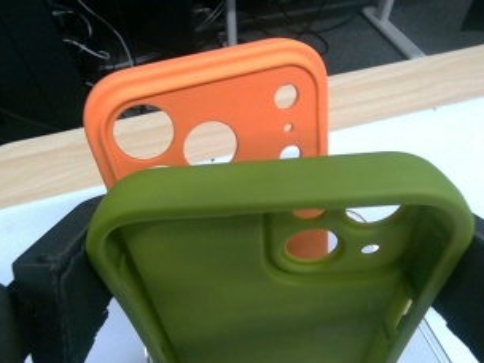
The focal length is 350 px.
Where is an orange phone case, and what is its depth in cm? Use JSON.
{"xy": [215, 94], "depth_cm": 10.0}
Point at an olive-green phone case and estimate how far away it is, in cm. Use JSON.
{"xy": [231, 316], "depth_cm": 9.6}
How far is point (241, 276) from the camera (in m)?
0.086
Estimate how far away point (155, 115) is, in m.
0.354
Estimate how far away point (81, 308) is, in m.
0.071
